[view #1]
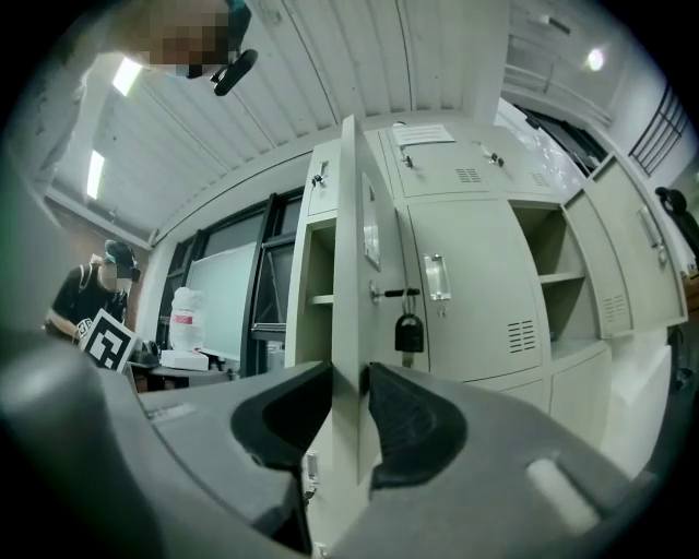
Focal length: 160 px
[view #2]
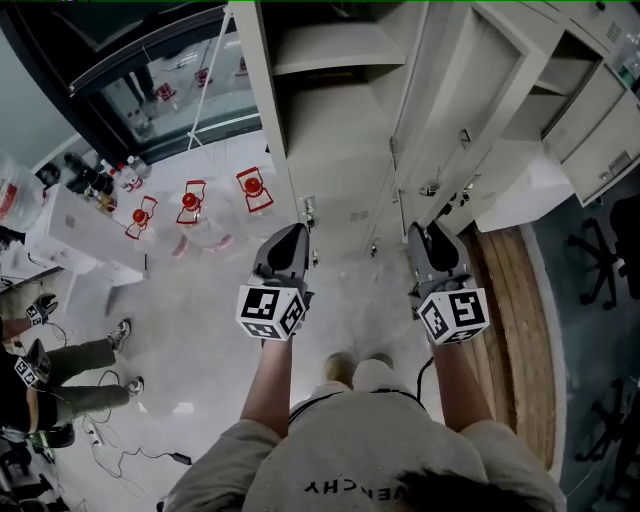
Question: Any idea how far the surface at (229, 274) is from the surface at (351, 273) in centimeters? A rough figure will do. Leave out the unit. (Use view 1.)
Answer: 207

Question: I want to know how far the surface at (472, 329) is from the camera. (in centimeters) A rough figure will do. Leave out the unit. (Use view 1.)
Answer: 28

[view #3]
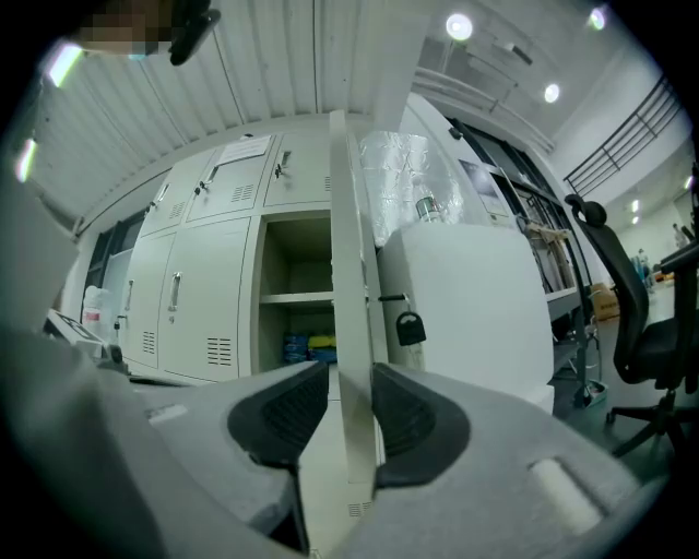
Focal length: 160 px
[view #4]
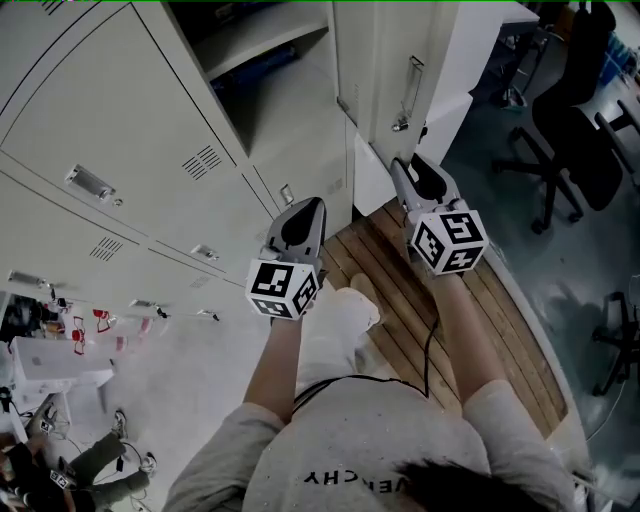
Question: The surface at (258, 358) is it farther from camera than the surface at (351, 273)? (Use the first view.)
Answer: Yep.

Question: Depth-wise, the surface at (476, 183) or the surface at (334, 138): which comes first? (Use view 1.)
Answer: surface at (476, 183)

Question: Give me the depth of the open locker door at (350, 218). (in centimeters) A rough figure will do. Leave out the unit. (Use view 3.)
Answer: 12

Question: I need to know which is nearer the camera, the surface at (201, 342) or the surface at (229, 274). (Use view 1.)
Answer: surface at (201, 342)

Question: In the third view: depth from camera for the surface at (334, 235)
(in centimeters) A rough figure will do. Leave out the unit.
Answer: 11

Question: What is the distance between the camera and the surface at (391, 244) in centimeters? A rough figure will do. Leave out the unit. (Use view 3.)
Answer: 37

